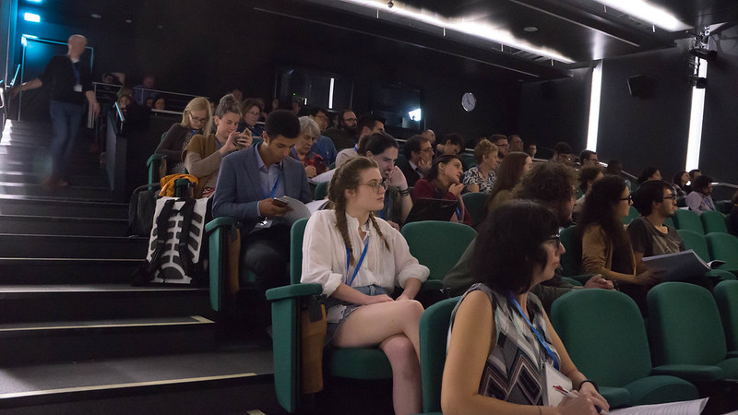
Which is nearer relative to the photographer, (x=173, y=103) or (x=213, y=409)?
(x=213, y=409)

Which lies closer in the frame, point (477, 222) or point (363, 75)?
point (477, 222)

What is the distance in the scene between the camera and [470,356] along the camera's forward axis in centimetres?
126

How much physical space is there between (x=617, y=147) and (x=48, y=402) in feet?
36.0

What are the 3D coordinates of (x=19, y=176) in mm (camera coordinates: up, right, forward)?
(284, -3205, 5594)

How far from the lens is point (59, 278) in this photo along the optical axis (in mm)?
3213

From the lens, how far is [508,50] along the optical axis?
1120 cm

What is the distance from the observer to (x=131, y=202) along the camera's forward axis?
13.0ft

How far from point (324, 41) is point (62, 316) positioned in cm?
912

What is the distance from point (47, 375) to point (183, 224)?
105 centimetres

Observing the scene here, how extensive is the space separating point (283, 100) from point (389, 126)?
3.50 m

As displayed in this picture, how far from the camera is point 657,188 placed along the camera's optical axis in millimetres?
3461

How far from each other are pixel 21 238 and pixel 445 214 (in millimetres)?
2406

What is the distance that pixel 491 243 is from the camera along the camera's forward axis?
1.41 metres

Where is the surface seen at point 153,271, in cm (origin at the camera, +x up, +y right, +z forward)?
(-34, -113, 320)

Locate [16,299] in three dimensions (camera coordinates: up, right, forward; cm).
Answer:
(-41, -156, 269)

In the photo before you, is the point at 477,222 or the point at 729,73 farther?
the point at 729,73

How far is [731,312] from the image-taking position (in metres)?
2.72

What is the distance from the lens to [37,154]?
6.87 m

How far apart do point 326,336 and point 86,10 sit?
9683 millimetres

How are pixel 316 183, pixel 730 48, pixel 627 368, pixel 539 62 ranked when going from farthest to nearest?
1. pixel 539 62
2. pixel 730 48
3. pixel 316 183
4. pixel 627 368

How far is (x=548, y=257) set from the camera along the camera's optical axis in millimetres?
1389

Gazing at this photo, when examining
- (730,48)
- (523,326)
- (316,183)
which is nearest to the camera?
(523,326)
